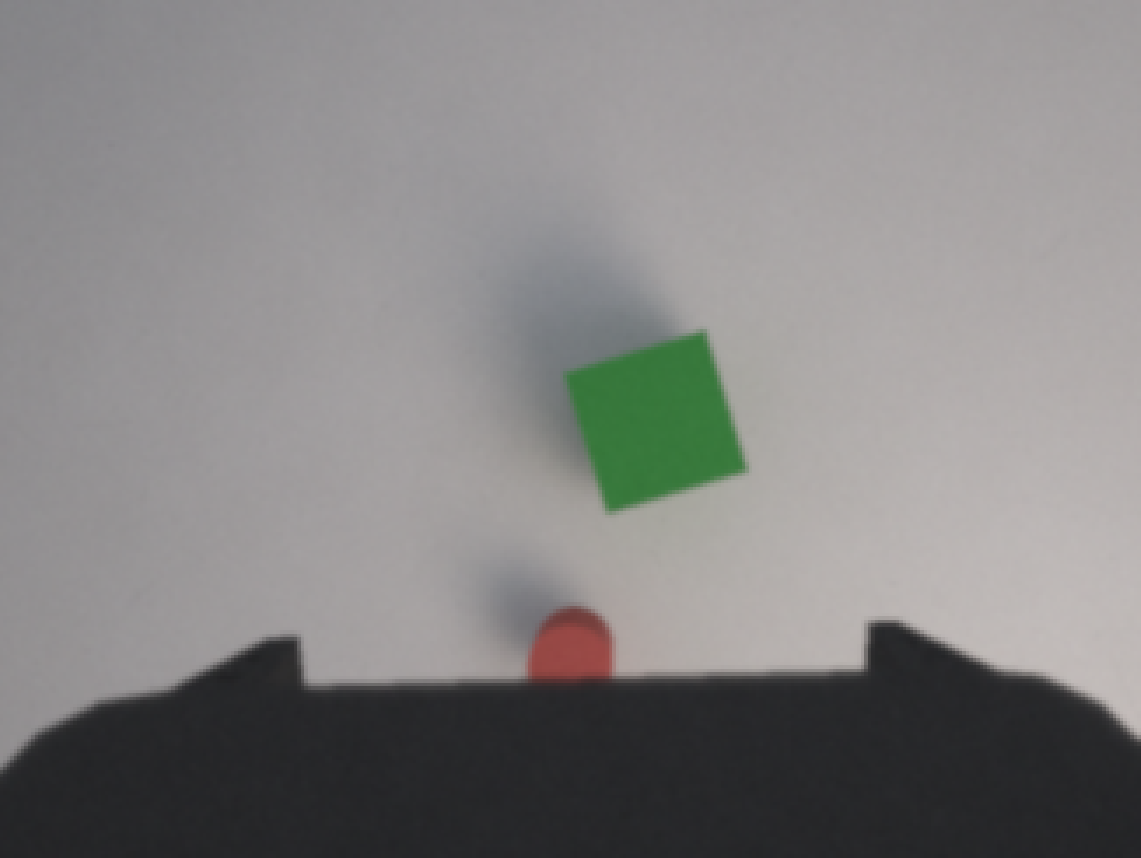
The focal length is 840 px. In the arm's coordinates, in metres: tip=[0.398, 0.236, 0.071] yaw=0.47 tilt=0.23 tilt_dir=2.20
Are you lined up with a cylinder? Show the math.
Cylinder: pixel (572, 646)
Where the gripper would land: (606, 522)
Offset right in the picture ~ -0.010 m
Offset up in the picture ~ -0.032 m
Picture right, in the arm's axes = (cos(yaw), sin(yaw)) = (cos(0.47), sin(0.47)) = (0.892, 0.453)
Picture up, in the arm's axes = (-sin(yaw), cos(yaw)) = (-0.453, 0.892)
Move = offset right * picture right + offset up * picture up = -0.010 * (0.892, 0.453) + (-0.032) * (-0.453, 0.892) = (0.006, -0.033) m
Target = tip + move = (0.398, 0.236) + (0.006, -0.033) = (0.404, 0.203) m
Distance to move = sqrt(0.006**2 + (-0.033)**2) = 0.034 m
Lined up (within 0.02 m)? 0.034 >= 0.02, so no
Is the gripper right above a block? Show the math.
Block: pixel (656, 421)
Where the gripper would land: (606, 522)
Offset right in the picture ~ 0.015 m
Offset up in the picture ~ 0.033 m
Picture right, in the arm's axes = (cos(yaw), sin(yaw)) = (cos(0.47), sin(0.47)) = (0.892, 0.453)
Picture up, in the arm's axes = (-sin(yaw), cos(yaw)) = (-0.453, 0.892)
Move = offset right * picture right + offset up * picture up = 0.015 * (0.892, 0.453) + 0.033 * (-0.453, 0.892) = (-0.002, 0.036) m
Target = tip + move = (0.398, 0.236) + (-0.002, 0.036) = (0.396, 0.272) m
Distance to move = sqrt((-0.002)**2 + 0.036**2) = 0.036 m
Lined up (within 0.02 m)? 0.036 >= 0.02, so no
